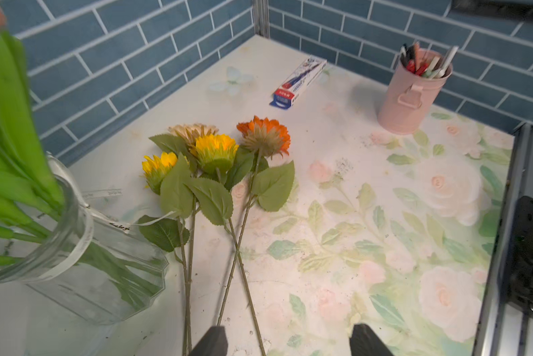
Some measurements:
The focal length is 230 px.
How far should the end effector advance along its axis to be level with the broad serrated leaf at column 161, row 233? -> About 206 mm.
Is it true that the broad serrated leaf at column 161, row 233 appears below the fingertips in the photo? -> No.
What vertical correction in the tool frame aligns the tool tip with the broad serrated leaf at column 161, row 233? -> 99 mm down.
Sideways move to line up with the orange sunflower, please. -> 36 mm to the left.
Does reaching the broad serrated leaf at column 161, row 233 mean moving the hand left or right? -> Left.
